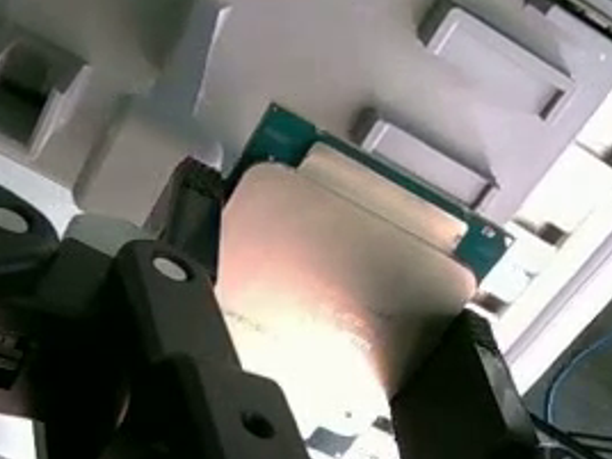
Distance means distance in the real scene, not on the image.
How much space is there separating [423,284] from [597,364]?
4.512ft

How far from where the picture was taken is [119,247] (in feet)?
0.402

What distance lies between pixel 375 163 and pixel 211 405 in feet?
0.279

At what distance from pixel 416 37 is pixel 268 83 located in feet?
0.188

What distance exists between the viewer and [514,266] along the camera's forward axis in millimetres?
400

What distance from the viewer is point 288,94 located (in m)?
0.355

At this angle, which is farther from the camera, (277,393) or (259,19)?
(259,19)

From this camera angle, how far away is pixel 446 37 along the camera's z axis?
337mm

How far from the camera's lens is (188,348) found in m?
0.096

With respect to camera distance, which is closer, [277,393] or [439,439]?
[277,393]

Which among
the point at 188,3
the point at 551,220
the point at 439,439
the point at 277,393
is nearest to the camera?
the point at 277,393

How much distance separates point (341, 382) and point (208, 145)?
8.8 cm

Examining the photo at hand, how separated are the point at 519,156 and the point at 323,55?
0.088 metres

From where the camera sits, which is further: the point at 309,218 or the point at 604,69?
the point at 604,69

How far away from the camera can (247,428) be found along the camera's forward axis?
8.8 cm

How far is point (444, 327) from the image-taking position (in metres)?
0.153

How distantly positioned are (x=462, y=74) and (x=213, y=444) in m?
0.292

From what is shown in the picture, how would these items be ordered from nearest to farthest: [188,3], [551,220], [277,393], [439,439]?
[277,393] < [439,439] < [188,3] < [551,220]

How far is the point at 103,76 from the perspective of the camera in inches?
13.75

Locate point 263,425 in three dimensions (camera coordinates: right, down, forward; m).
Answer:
(-0.004, 0.020, 0.088)

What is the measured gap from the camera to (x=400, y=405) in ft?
0.513

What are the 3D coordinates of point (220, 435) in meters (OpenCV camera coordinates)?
(-0.008, 0.019, 0.081)

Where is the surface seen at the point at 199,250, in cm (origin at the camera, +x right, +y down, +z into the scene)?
(-1.5, 0.3, 13.0)
